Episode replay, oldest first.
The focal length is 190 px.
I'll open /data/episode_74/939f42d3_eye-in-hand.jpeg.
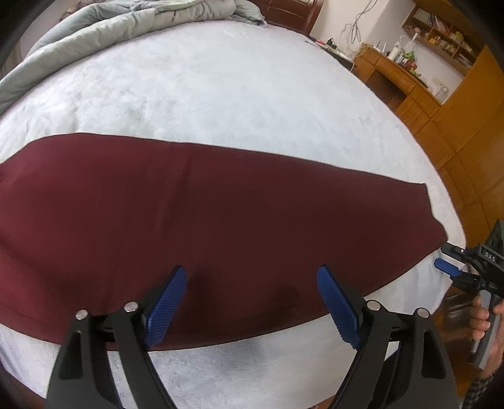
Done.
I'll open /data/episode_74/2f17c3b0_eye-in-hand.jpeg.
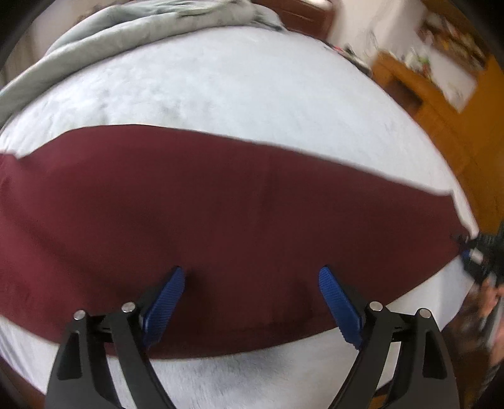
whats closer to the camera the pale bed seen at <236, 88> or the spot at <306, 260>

The spot at <306, 260>.

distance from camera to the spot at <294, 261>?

13.4 cm.

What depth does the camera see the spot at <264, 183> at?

15.6 cm.

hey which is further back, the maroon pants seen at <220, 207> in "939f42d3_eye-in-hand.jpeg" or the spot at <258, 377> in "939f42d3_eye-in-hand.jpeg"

The maroon pants seen at <220, 207> in "939f42d3_eye-in-hand.jpeg".

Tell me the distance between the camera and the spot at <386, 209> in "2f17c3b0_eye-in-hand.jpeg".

17.8 cm.

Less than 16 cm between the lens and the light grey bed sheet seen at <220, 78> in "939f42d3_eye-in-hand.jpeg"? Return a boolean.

False

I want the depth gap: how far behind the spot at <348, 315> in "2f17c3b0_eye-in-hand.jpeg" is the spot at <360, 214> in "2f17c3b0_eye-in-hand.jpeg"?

9.7 cm.

